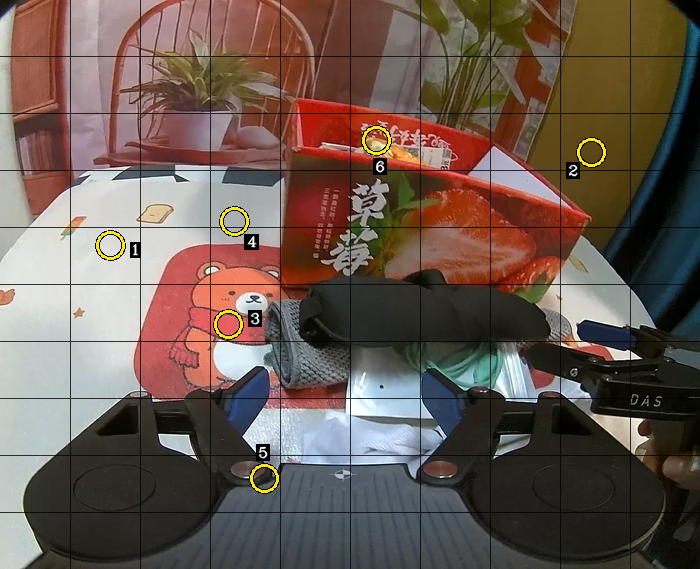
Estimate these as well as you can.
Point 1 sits 28 centimetres from the camera.
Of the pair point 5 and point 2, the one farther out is point 2.
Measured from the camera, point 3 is 24 centimetres away.
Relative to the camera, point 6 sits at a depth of 33 centimetres.
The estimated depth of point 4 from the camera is 34 centimetres.
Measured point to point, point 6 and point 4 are 18 centimetres apart.
